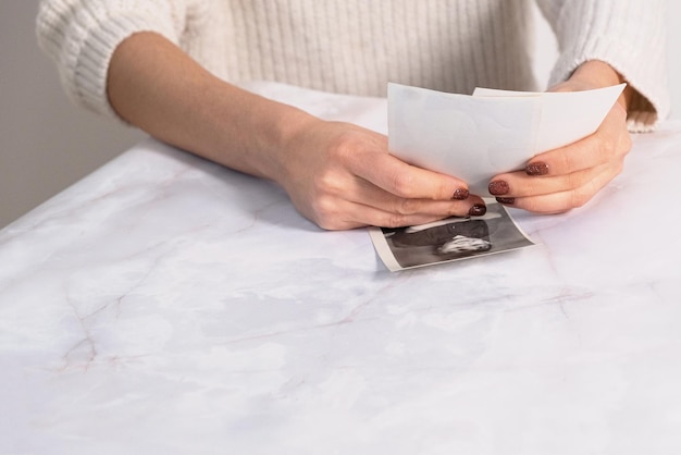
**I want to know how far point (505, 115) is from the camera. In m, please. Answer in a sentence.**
The estimated depth of point (505, 115) from the camera is 0.839 m.

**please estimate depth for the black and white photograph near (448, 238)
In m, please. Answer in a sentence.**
Seen from the camera, the black and white photograph near (448, 238) lies at a depth of 0.869 m.

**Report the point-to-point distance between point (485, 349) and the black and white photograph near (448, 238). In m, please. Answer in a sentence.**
The segment joining point (485, 349) and the black and white photograph near (448, 238) has a length of 0.126 m.

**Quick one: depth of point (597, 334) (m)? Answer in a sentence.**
The distance between the lens and point (597, 334) is 0.760 m.

